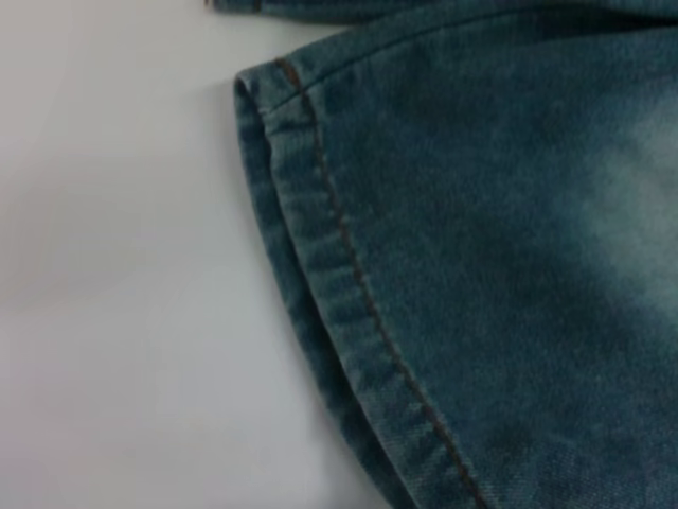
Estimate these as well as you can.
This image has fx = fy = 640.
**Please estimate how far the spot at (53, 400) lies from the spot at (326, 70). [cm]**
That's roughly 14 centimeters.

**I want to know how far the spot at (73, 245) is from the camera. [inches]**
Around 9 inches.

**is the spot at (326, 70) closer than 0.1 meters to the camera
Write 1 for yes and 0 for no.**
0

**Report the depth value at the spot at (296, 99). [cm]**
Approximately 21 centimeters.

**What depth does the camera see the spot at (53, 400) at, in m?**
It's 0.21 meters away.

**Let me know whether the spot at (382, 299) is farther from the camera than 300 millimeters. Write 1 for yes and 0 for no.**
0

